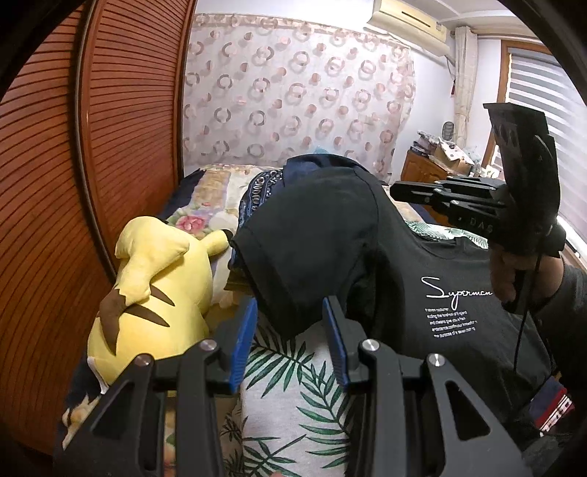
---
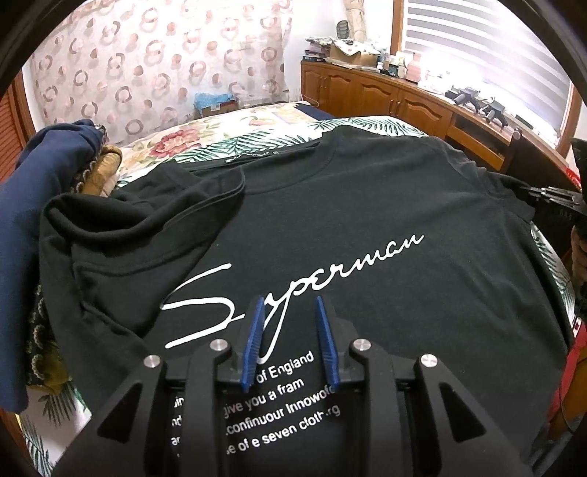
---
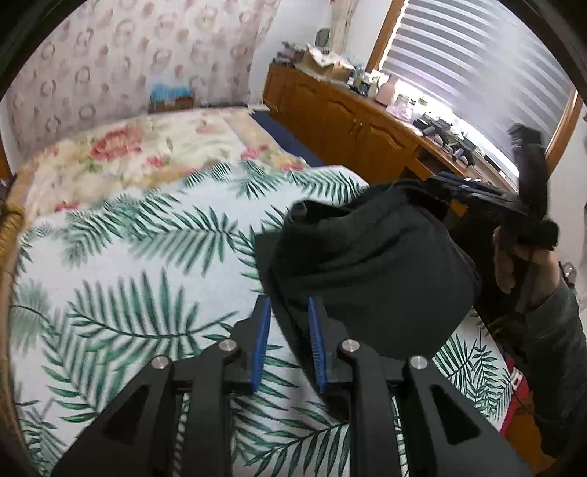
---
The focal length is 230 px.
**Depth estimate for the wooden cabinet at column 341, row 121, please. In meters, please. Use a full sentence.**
The wooden cabinet at column 341, row 121 is at a depth of 1.285 meters.

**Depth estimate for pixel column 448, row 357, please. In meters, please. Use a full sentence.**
Pixel column 448, row 357 is at a depth of 0.176 meters.

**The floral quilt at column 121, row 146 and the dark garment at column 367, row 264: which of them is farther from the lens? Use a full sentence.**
Depth comparison of the floral quilt at column 121, row 146 and the dark garment at column 367, row 264: the farther is the floral quilt.

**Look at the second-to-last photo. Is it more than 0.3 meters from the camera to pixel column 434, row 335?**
nope

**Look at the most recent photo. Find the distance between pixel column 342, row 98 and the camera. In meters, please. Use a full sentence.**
The z-distance from the camera to pixel column 342, row 98 is 1.204 meters.

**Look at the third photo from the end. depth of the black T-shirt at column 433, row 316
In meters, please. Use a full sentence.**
Along the camera's viewing axis, the black T-shirt at column 433, row 316 is 0.246 meters out.

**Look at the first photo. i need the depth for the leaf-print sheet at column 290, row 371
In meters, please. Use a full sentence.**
The camera is separated from the leaf-print sheet at column 290, row 371 by 0.186 meters.

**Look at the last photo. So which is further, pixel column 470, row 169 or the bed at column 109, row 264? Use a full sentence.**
Between pixel column 470, row 169 and the bed at column 109, row 264, the object deeper in the scene is pixel column 470, row 169.

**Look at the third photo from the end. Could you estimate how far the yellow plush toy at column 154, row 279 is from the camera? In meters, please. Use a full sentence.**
The distance between the lens and the yellow plush toy at column 154, row 279 is 0.360 meters.

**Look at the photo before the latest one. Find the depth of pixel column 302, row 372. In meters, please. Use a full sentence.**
Seen from the camera, pixel column 302, row 372 lies at a depth of 0.105 meters.

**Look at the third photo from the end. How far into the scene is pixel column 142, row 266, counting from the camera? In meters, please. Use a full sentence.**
From where the picture was taken, pixel column 142, row 266 is about 0.328 meters away.

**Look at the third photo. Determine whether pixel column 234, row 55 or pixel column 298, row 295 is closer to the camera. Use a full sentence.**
Depth-wise, of pixel column 234, row 55 and pixel column 298, row 295, the nearer is pixel column 298, row 295.

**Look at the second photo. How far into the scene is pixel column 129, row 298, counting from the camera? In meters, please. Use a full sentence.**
The distance between the lens and pixel column 129, row 298 is 0.123 meters.

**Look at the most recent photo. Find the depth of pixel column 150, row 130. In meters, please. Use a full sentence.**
In camera coordinates, pixel column 150, row 130 has a depth of 0.792 meters.

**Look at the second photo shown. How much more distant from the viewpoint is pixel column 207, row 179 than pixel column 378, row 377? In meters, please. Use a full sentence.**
From the camera, pixel column 207, row 179 is more distant than pixel column 378, row 377 by 0.138 meters.

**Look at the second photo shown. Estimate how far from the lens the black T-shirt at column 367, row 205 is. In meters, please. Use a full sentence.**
The black T-shirt at column 367, row 205 is at a depth of 0.181 meters.

